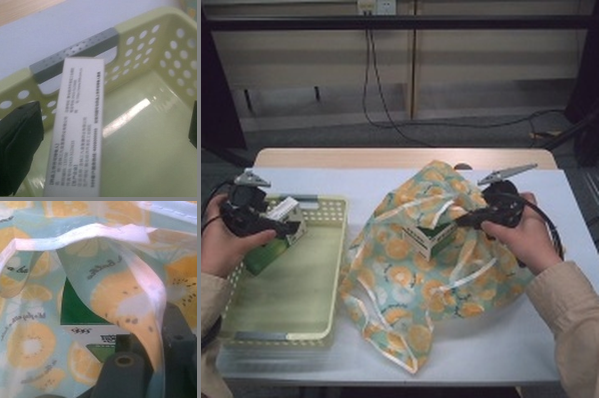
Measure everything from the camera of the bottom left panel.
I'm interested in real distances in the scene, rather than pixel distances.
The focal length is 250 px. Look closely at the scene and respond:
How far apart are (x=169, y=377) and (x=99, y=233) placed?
55mm

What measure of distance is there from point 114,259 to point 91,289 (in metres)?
0.015

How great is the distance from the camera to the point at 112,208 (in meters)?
0.096

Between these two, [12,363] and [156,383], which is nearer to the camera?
[156,383]

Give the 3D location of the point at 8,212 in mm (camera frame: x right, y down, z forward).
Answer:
(-40, -39, 117)

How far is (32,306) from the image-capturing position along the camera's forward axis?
24.6cm

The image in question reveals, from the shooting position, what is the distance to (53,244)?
93 mm

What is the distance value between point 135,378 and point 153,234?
61 millimetres

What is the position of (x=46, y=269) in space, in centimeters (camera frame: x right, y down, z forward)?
(-4.9, -2.8, 24.6)

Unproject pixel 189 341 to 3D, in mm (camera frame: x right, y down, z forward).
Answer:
(29, 14, 77)

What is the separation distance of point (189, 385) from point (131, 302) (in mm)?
34

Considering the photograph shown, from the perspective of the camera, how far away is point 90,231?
8.9 cm

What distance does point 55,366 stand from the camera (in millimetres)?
216

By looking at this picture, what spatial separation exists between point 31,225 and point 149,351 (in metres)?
0.070

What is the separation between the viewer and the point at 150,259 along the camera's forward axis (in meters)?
0.117

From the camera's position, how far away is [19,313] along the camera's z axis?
0.247 metres

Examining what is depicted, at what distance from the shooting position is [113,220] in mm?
98

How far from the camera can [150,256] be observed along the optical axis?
11.4cm

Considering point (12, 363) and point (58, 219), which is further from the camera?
point (12, 363)

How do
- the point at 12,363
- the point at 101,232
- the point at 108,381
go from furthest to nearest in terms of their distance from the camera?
the point at 12,363, the point at 101,232, the point at 108,381

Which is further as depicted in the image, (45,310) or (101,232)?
(45,310)

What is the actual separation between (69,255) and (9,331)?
165 millimetres

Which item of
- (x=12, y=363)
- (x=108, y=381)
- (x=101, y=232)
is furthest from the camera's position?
(x=12, y=363)
